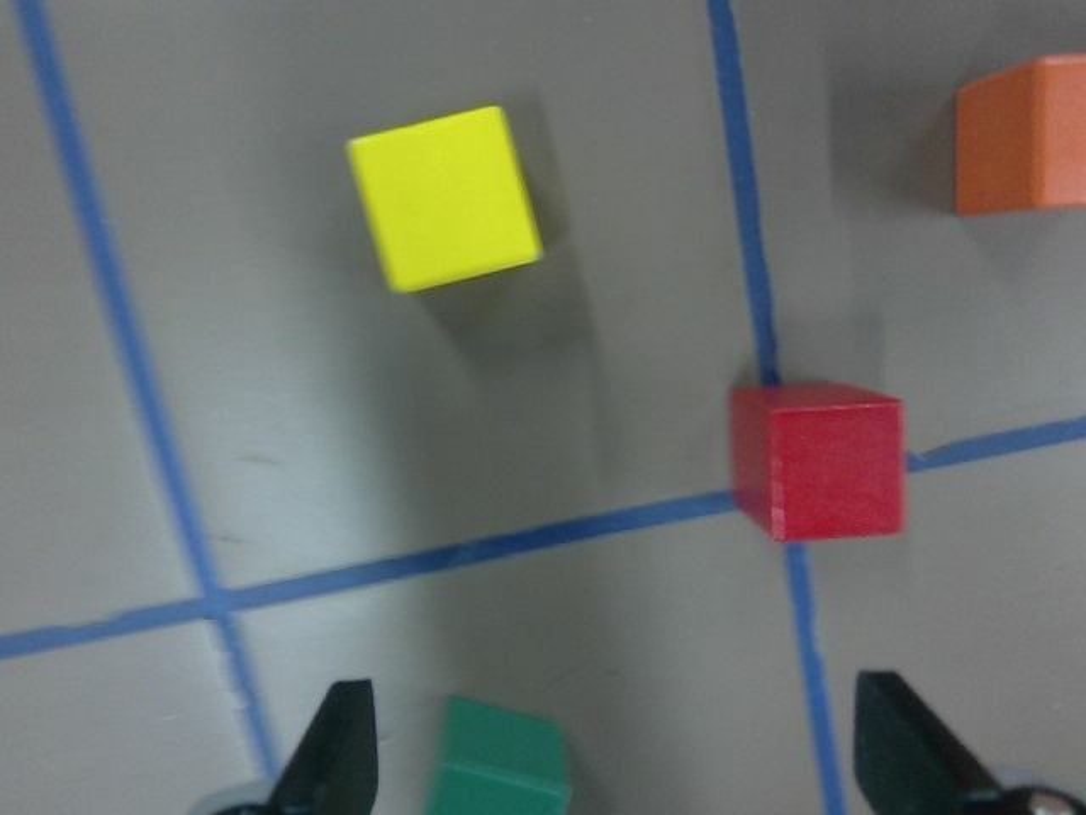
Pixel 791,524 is 5 cm above the table.
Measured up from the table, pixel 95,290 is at 0 cm.
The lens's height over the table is 33 cm.
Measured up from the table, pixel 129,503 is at 0 cm.
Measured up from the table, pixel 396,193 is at 5 cm.
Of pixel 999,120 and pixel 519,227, pixel 519,227 is higher.
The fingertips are 19 cm off the table.
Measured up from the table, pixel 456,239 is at 5 cm.
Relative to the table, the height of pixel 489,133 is 5 cm.
